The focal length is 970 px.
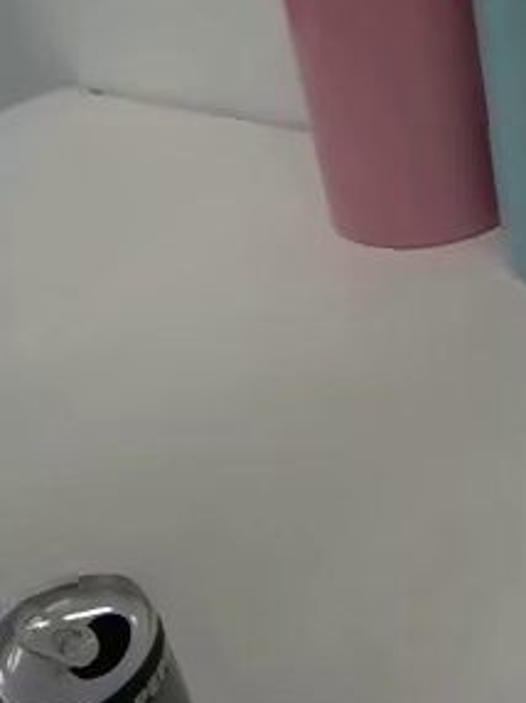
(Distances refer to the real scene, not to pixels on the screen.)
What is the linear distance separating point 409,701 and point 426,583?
0.192 feet

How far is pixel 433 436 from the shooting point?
49.7cm

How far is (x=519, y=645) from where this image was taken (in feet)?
1.23

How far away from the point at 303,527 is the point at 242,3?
1.995ft

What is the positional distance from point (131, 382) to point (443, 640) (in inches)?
11.05

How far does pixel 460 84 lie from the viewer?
1.997ft

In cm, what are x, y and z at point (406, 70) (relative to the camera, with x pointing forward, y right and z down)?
(60.3, 9.2, -18.0)

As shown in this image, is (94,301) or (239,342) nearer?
(239,342)

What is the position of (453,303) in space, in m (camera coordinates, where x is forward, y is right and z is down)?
(0.602, 0.120, -0.030)

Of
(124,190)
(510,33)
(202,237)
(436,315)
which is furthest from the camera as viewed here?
(124,190)

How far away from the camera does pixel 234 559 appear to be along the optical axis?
0.45 meters

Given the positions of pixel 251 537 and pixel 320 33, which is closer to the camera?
pixel 251 537

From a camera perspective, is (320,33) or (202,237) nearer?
(320,33)

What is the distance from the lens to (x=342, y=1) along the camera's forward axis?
590 millimetres

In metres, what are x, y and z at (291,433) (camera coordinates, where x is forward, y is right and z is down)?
(0.526, 0.016, 0.044)

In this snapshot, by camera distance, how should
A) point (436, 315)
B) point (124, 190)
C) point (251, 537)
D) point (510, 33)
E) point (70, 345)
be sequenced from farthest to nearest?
point (124, 190)
point (70, 345)
point (436, 315)
point (510, 33)
point (251, 537)

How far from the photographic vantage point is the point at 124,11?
105.4 centimetres

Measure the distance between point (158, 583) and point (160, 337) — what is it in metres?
0.23

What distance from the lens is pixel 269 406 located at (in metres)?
0.55

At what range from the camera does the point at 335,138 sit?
65.9 cm

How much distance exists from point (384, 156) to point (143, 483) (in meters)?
0.28

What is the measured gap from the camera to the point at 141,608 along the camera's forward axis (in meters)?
0.30

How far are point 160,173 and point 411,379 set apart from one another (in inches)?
17.59
